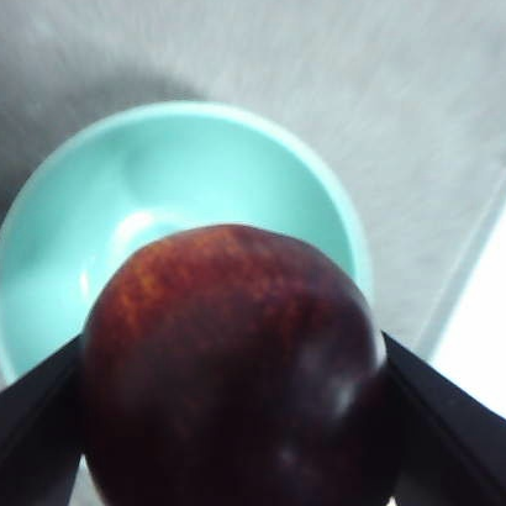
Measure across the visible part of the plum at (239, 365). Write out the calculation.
Physical span ≈ 5.0 cm
Edge pixels: (83, 365), (378, 365)
Span in pixels = 378 - 83 = 295 px
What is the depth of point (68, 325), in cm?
20.7
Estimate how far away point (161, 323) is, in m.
0.089
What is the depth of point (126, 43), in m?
0.233
